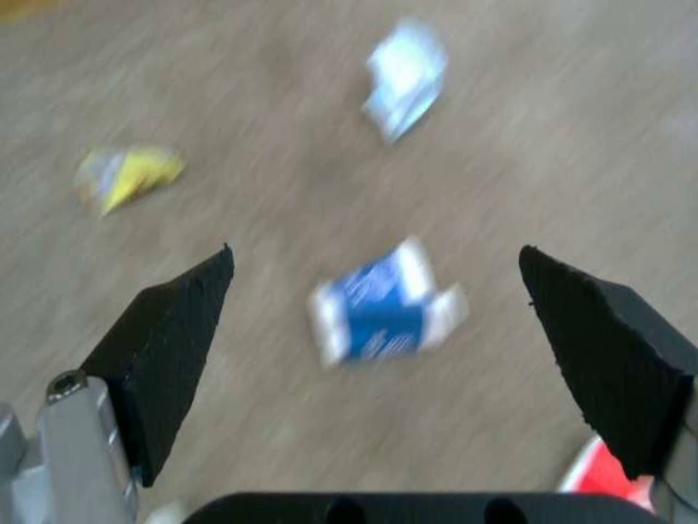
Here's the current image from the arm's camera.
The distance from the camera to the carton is 31.9 cm.
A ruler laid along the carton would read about 12.9 cm.
